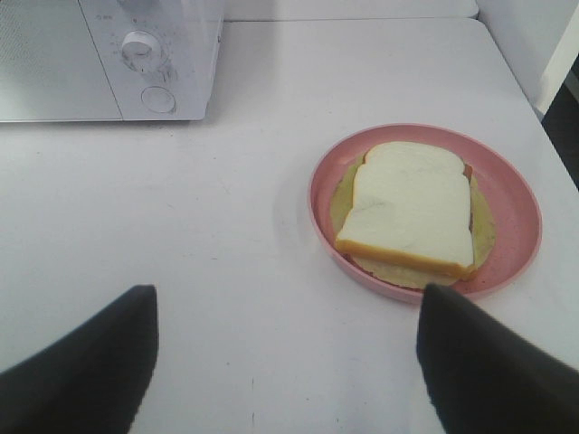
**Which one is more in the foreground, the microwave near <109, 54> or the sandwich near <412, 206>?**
The sandwich, it seems.

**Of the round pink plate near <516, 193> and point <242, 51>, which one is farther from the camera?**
Point <242, 51>, I'd say.

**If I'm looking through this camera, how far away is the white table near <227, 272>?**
Maybe 41.1 centimeters.

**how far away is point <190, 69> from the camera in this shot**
Point <190, 69> sits about 46.6 centimeters away.

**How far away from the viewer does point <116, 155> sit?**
Around 50.9 centimeters.

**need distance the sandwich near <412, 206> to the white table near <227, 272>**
That's roughly 17.4 centimeters.

